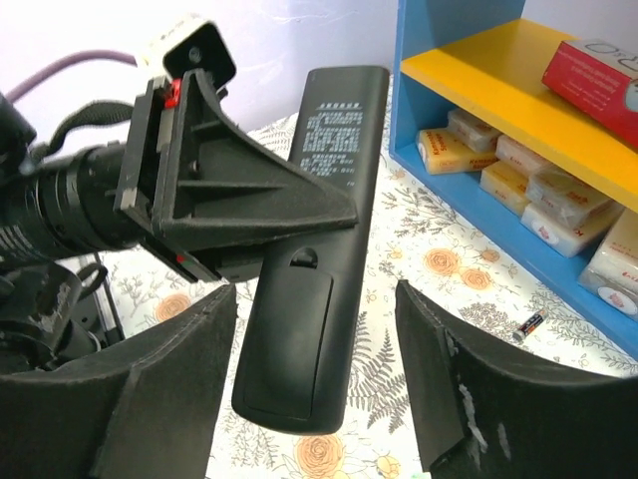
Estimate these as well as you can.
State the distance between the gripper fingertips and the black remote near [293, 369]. The gap is 1 inch.
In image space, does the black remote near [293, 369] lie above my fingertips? No.
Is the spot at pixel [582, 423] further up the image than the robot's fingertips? No.
